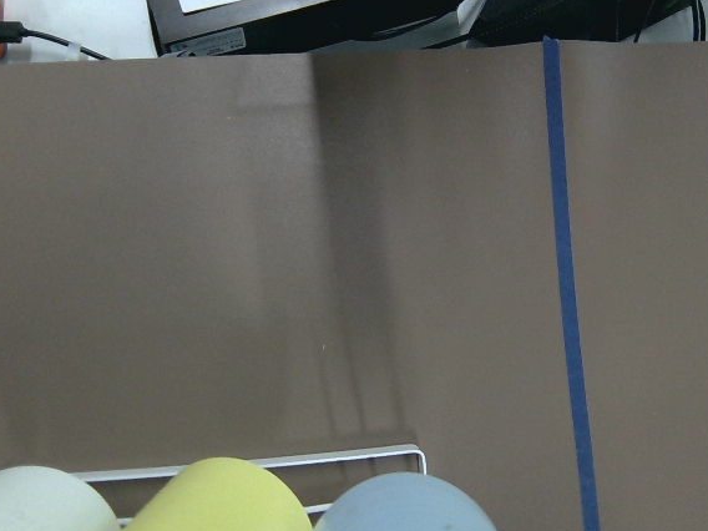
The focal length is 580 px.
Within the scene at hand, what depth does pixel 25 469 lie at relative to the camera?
0.786 feet

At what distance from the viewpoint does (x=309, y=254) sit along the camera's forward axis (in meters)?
0.340

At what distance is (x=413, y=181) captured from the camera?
0.348 metres

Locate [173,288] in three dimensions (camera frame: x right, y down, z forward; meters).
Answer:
(-0.103, 0.013, 0.332)

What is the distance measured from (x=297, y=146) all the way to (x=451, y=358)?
0.156m

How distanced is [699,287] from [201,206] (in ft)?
1.020

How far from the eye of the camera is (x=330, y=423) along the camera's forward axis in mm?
333

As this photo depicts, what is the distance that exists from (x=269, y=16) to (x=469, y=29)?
164 mm

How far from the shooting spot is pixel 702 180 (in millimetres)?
364

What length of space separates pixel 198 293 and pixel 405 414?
139 mm

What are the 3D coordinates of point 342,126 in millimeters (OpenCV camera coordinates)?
(-7, -84, 347)

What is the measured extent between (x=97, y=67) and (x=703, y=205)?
38.2 centimetres

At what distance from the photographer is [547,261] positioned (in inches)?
13.82

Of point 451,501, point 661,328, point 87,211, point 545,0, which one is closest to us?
point 451,501

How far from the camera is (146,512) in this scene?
21.7 cm

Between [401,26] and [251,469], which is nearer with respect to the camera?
[251,469]

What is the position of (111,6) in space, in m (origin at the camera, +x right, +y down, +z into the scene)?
(-0.186, -0.199, 0.443)

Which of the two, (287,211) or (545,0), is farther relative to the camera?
(545,0)

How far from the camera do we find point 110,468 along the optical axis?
321mm

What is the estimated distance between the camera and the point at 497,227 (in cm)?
35.0

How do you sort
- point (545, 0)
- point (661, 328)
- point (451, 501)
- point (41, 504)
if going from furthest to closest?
point (545, 0) → point (661, 328) → point (41, 504) → point (451, 501)

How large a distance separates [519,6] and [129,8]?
0.299 m
